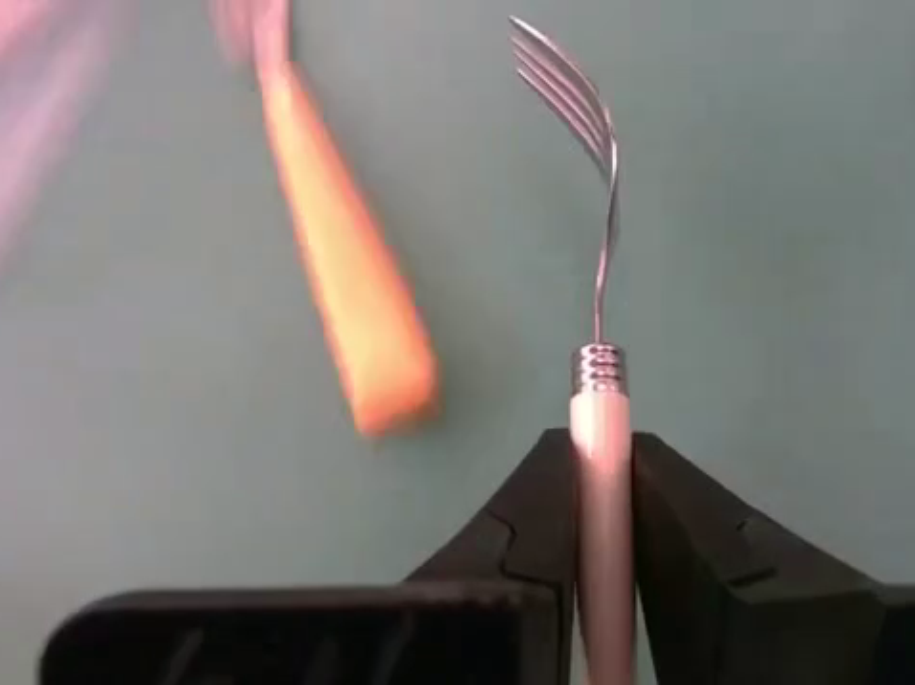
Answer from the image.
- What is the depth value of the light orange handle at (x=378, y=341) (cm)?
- Approx. 13.0 centimetres
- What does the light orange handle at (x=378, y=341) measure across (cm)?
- Approx. 1.8 centimetres
